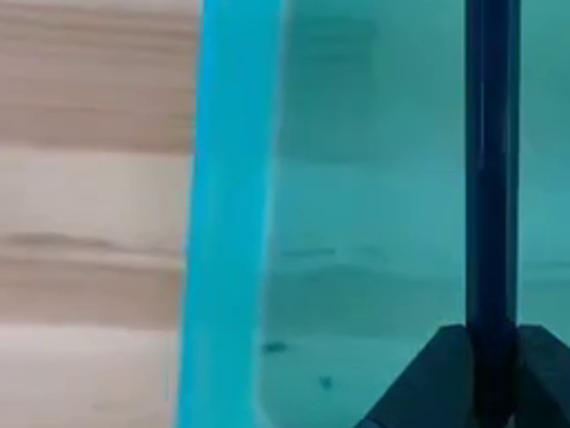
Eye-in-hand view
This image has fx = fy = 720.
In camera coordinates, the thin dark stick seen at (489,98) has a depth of 3.8 in.
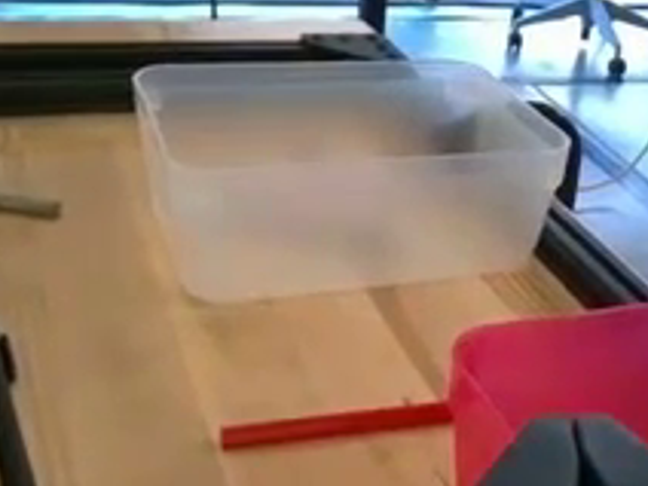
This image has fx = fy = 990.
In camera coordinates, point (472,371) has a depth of 11.9 in.
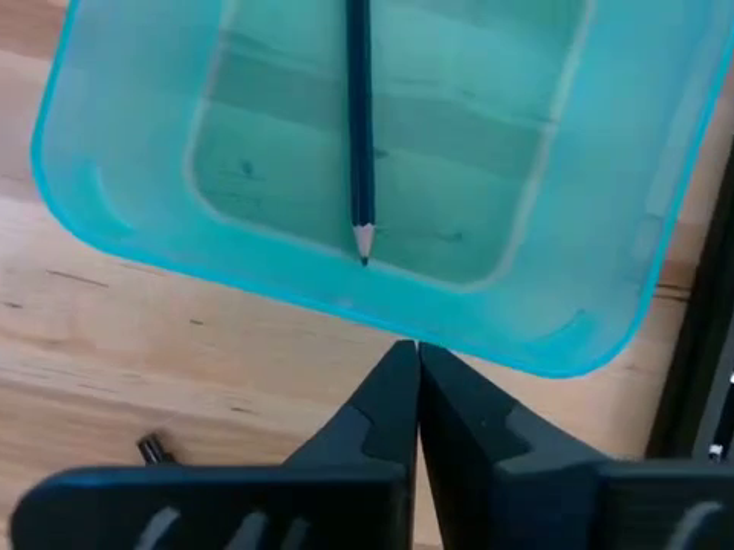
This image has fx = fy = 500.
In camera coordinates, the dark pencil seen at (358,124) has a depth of 6.4 in.
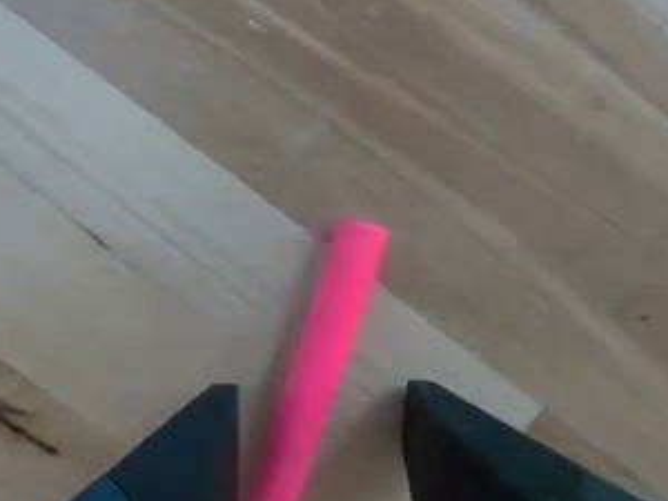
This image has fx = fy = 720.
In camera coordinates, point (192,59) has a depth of 4.1 in.
